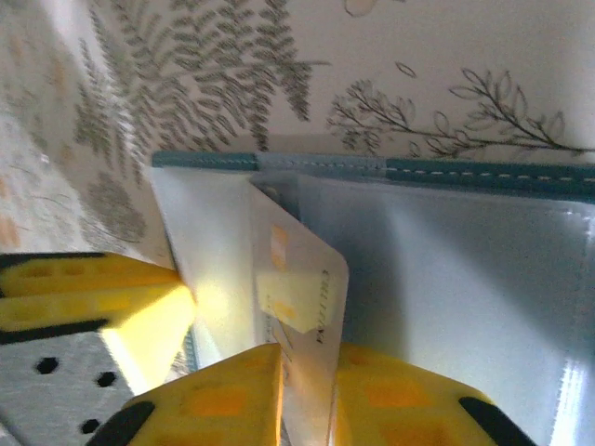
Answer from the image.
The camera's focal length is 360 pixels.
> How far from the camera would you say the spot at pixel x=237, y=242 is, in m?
0.119 metres
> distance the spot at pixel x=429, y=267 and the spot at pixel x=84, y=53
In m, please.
0.182 metres
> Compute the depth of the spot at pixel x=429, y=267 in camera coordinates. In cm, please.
8.4 centimetres
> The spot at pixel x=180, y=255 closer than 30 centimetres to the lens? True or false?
true
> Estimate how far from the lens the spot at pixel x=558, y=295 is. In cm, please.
6.9 centimetres
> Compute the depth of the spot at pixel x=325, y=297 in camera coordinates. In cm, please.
8.2 centimetres
